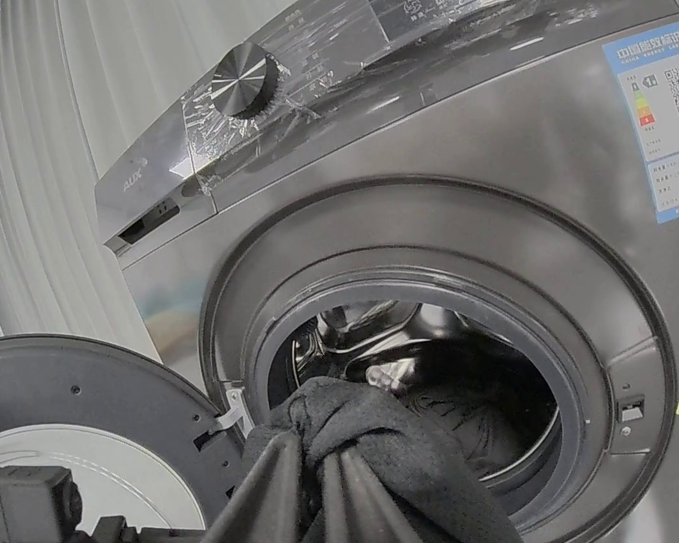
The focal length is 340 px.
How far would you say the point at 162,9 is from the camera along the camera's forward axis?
70.8 cm

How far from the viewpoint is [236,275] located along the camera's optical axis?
0.315m

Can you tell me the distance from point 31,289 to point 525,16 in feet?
8.000

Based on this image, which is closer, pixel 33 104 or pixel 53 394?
pixel 53 394

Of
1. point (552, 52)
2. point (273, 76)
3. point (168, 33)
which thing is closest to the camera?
point (552, 52)

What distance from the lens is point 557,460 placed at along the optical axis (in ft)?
0.844

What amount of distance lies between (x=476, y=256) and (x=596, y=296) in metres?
0.089

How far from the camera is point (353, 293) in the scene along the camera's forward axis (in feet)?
0.871

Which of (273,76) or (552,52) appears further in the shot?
(273,76)

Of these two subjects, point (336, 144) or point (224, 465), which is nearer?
point (336, 144)

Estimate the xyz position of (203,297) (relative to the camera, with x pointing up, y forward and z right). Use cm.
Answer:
(-2.8, 33.8, -14.4)

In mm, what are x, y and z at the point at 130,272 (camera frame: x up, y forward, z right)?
(-3, 381, -269)

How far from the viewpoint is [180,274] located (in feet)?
1.115

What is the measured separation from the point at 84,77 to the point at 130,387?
1.204 metres

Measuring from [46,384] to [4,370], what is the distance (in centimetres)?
4.4

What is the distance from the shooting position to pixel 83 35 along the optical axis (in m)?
0.819

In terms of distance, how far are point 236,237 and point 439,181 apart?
0.594ft

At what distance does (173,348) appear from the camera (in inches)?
15.46

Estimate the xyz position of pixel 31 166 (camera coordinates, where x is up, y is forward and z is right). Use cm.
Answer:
(50.9, 117.9, -149.5)

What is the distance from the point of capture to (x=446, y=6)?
0.167 metres

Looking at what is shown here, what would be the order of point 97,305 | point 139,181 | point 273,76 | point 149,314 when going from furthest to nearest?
point 97,305 → point 149,314 → point 139,181 → point 273,76

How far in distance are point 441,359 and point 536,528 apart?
0.318m

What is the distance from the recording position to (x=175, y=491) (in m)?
0.293
